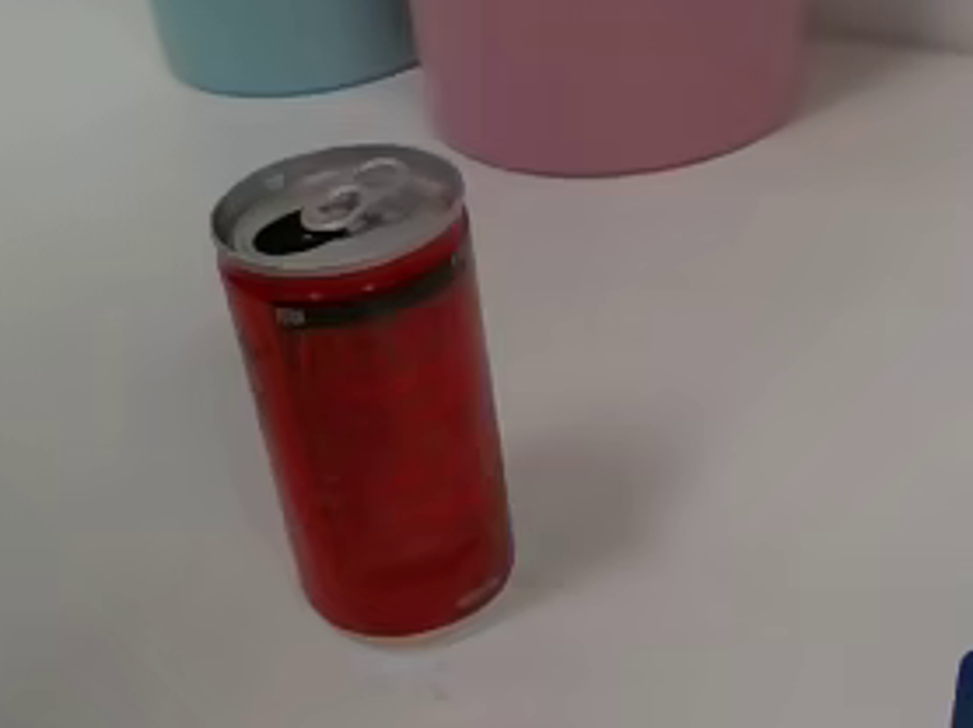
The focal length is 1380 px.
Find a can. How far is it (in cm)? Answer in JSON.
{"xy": [355, 313], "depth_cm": 26.6}
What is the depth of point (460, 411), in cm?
29.0
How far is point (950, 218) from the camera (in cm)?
44.0
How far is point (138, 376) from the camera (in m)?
0.42
